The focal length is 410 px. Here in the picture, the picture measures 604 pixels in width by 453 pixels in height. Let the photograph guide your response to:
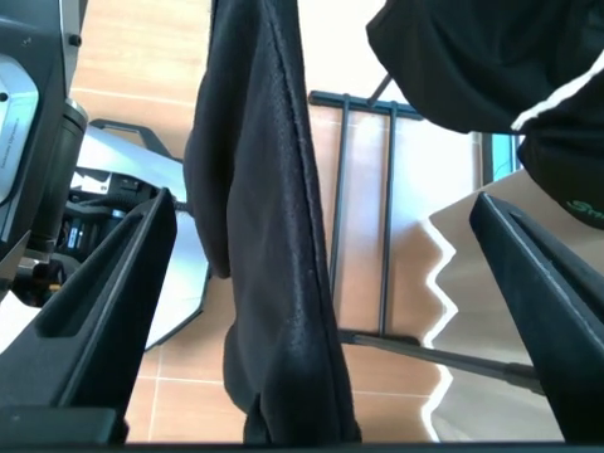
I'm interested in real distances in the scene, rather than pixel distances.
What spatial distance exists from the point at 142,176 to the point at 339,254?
1.951ft

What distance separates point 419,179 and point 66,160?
1083mm

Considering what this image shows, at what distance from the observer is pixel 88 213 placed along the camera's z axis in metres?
1.015

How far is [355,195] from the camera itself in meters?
1.263

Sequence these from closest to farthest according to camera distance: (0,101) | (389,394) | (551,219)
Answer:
1. (0,101)
2. (551,219)
3. (389,394)

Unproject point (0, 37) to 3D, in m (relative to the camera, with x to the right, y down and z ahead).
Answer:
(-0.247, -0.155, 0.325)

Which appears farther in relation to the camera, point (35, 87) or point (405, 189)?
point (405, 189)

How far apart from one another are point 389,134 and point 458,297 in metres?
0.549

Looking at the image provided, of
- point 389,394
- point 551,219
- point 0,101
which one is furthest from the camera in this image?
point 389,394

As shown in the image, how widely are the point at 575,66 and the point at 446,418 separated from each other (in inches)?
40.86

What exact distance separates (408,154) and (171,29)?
85.0cm

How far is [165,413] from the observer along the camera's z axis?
109.7 cm

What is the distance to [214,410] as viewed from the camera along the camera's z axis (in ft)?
3.665

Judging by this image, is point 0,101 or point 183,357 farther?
point 183,357

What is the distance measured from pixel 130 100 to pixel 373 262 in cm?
89.1

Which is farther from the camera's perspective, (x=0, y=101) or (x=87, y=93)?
(x=87, y=93)

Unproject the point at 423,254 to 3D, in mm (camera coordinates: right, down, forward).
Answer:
(374, 87, 1269)

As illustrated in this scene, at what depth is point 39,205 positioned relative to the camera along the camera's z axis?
0.400 m

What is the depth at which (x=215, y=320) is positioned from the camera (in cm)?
115.0

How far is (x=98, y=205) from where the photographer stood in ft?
3.361

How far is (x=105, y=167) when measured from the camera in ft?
3.400

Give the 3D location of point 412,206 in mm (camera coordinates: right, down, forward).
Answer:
(344, -62, 1286)

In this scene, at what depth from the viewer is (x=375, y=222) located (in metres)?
1.256
